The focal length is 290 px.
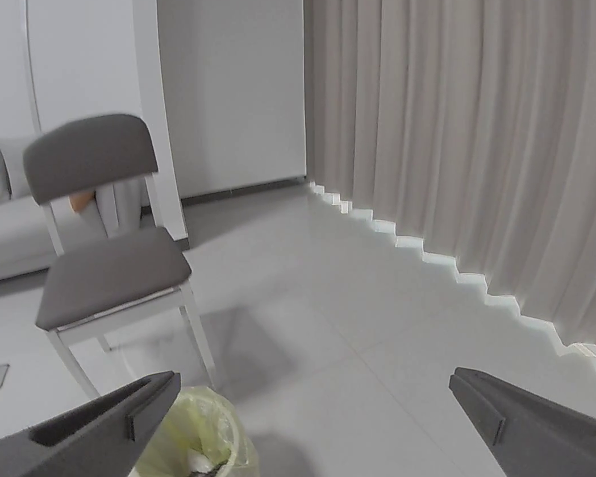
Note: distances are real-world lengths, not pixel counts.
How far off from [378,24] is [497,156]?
1023 millimetres

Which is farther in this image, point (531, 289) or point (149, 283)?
point (531, 289)

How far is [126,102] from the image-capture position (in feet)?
5.321

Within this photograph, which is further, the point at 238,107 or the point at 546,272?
the point at 238,107

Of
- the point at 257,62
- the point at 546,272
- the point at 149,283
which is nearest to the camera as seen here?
the point at 149,283

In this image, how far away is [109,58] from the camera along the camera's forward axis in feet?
4.869

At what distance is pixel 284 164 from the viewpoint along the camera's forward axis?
246.9 cm

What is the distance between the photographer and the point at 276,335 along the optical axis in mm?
1075

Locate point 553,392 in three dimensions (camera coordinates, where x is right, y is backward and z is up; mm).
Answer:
(825, -698, -511)

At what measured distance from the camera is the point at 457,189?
125.6cm

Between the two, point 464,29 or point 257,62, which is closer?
point 464,29

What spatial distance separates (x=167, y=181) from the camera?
4.811 ft

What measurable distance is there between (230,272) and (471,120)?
133.3 centimetres

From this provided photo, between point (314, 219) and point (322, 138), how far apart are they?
68.1cm

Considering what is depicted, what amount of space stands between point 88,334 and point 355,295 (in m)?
0.993

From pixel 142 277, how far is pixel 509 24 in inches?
57.14

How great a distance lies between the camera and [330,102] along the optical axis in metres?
1.967

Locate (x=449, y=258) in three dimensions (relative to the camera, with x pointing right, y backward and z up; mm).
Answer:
(788, -1432, -107)

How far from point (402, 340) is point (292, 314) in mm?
440

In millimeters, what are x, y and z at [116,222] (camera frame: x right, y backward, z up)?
(-916, -1355, 78)

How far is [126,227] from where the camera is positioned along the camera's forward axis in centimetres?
140.2

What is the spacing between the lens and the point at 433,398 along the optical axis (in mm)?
781

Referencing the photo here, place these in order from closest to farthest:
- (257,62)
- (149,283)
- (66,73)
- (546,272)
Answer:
(149,283), (546,272), (66,73), (257,62)
